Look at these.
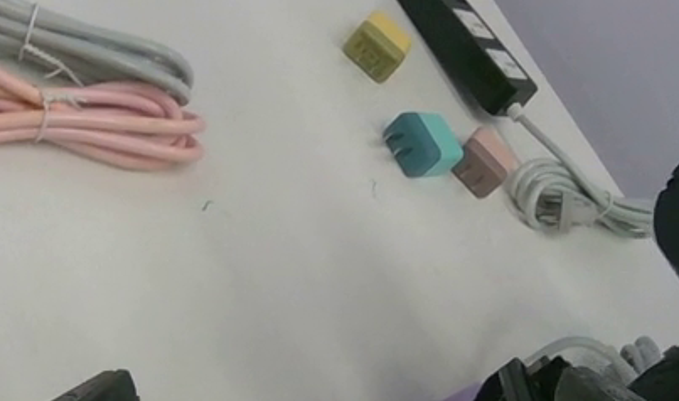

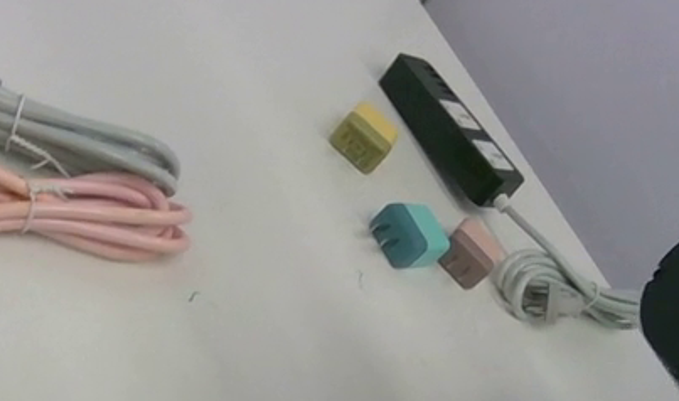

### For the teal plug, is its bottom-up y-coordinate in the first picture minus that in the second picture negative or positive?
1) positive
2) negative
1) positive

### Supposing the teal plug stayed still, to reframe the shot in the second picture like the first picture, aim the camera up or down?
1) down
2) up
1) down

